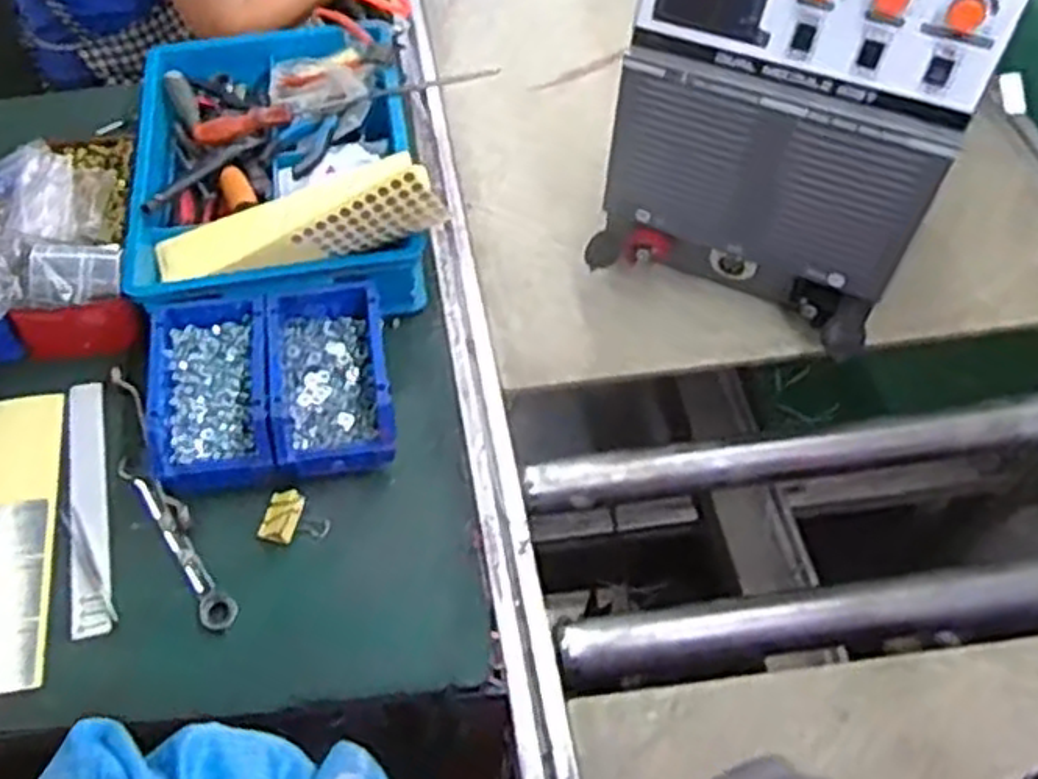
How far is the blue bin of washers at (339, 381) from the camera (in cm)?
83.8
